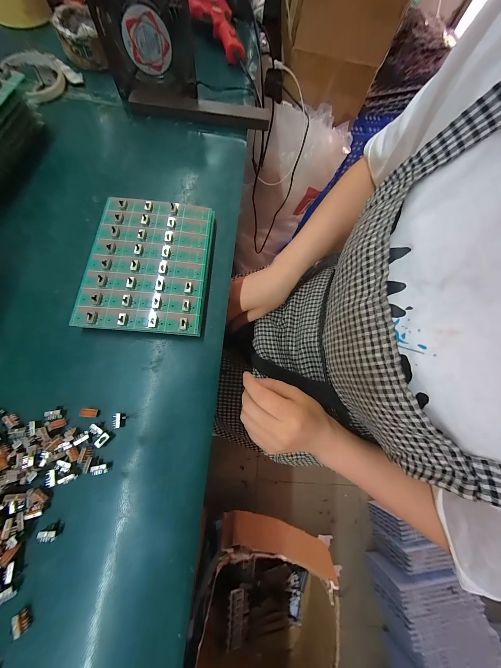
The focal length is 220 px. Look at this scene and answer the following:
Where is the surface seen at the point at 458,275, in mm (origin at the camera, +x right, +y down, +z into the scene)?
(136, -38, 145)

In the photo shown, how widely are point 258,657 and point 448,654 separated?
1.669 ft

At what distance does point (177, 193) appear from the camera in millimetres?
308

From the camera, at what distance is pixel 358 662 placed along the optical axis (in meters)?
0.693

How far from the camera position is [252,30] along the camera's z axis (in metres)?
0.440

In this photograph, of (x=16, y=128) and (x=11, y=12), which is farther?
(x=11, y=12)

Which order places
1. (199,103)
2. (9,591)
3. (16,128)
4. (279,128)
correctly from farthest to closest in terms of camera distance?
1. (279,128)
2. (199,103)
3. (16,128)
4. (9,591)

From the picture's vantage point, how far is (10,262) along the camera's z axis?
0.251 meters

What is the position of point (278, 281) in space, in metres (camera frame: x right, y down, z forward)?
(0.039, -0.074, 0.314)

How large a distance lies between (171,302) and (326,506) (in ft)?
3.132

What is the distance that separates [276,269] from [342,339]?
0.157m

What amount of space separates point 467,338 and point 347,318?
3.02 inches

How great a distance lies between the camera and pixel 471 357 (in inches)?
5.30

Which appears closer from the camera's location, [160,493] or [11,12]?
[160,493]

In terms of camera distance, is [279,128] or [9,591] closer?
[9,591]

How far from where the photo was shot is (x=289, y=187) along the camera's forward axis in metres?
0.690

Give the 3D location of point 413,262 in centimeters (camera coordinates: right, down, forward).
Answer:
(12.1, -5.3, 16.5)

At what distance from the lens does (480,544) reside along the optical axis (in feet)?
0.568

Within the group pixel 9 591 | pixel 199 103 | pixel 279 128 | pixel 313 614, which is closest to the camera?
pixel 9 591

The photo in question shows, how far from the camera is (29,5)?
367mm

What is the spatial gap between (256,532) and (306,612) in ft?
1.114

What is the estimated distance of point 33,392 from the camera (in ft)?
0.694

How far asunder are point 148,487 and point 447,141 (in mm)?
358
